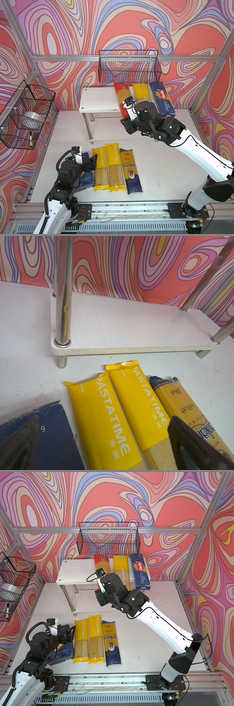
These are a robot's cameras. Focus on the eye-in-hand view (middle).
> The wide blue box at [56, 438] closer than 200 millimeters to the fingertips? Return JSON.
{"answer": true}
